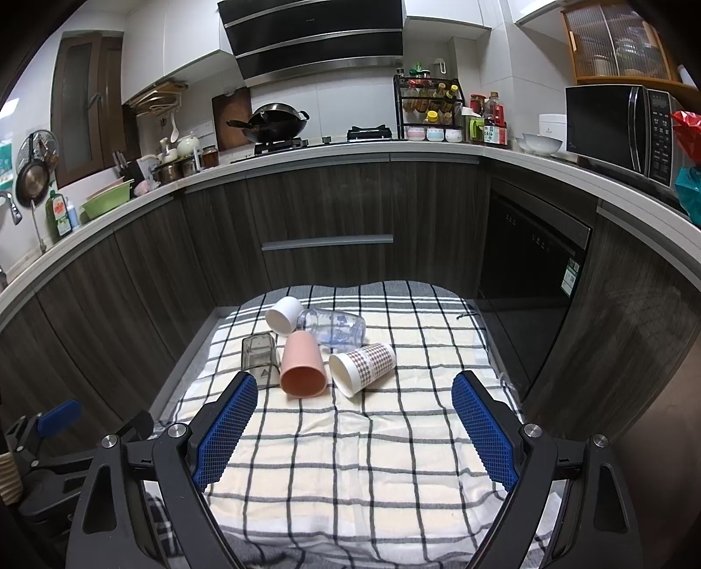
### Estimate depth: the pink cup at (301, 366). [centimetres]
38.2 centimetres

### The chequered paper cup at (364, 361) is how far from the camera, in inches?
15.7 inches

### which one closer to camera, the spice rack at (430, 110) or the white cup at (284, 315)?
the white cup

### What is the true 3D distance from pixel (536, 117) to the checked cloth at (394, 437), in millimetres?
1296 millimetres

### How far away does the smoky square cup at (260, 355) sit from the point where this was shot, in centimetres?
50.2 centimetres

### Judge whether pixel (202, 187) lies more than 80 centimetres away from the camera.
yes

